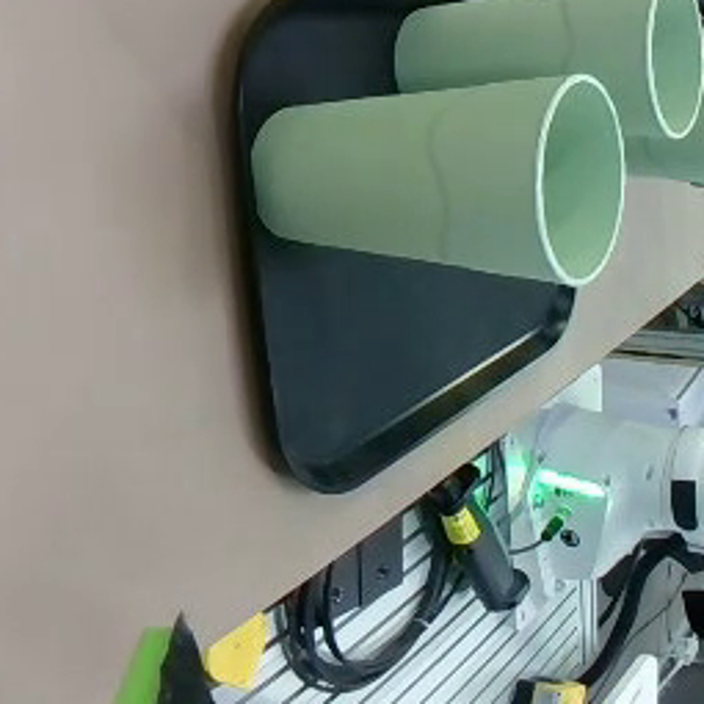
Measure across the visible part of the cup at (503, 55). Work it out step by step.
Real size ≈ 16.9 cm
Endpoints: (396, 55), (702, 55)
Size in the image = 702 - 396 = 306 px
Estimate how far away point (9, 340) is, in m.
0.35
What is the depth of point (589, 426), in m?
1.06
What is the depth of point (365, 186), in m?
0.42
